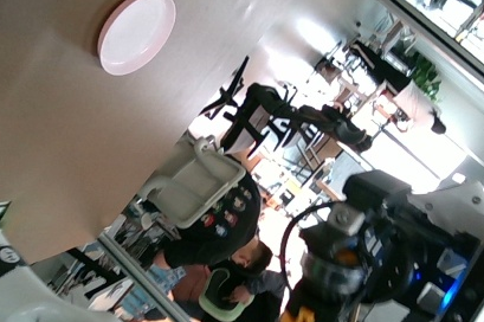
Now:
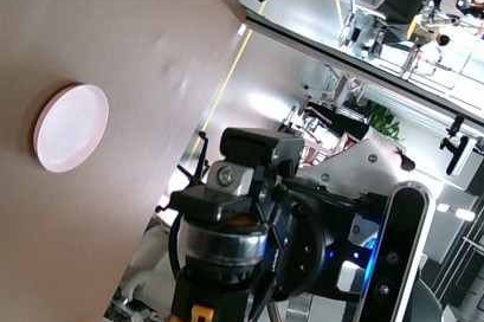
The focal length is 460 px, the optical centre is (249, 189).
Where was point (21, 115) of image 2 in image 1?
[93, 12]
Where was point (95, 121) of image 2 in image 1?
[159, 30]
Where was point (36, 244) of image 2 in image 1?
[78, 138]
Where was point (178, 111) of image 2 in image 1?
[236, 33]
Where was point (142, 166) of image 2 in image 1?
[190, 81]
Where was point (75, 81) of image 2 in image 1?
out of view
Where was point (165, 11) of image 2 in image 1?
out of view
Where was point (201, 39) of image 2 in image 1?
out of view
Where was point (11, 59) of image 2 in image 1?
out of view
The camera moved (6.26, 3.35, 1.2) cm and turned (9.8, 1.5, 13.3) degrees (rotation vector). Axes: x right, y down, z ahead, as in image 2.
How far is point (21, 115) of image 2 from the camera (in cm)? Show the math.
Same point in image 1: (93, 12)
Lens distortion: small
With the camera's turn undone = (93, 12) rotated by (-9.8, -1.5, -13.3) degrees = (60, 135)
Parallax in x = 60 - 21 = 39 px
Pixels from centre = 60 - 249 = -189 px
Depth = (focal length × move right - pixels from centre × move ahead) / parallax = (460 × 6.26 - (-189) × 1.2) / 39 = (2879.6 - (-226.8)) / 39 = 3106.4 / 39 = 79.7 cm
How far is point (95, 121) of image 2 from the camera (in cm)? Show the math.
Same point in image 1: (159, 30)
Lens distortion: small
With the camera's turn undone = (159, 30) rotated by (-9.8, -1.5, -13.3) degrees = (126, 138)
Parallax in x = 126 - 95 = 31 px
Pixels from centre = 126 - 249 = -123 px
Depth = (focal length × move right - pixels from centre × move ahead) / parallax = (460 × 6.26 - (-123) × 1.2) / 31 = (2879.6 - (-147.6)) / 31 = 3027.2 / 31 = 97.7 cm
